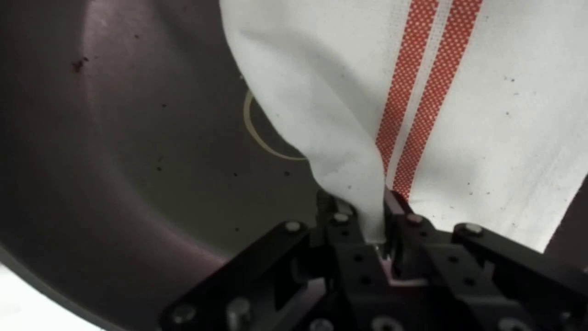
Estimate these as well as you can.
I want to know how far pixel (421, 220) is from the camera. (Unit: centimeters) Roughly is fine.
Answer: 13
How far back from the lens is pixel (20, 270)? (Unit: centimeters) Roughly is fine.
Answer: 18
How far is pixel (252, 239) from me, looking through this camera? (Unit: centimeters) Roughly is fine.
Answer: 24
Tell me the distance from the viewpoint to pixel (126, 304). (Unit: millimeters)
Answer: 218
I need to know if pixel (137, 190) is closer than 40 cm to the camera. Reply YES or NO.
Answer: YES.
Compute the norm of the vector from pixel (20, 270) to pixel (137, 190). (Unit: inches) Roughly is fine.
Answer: 3
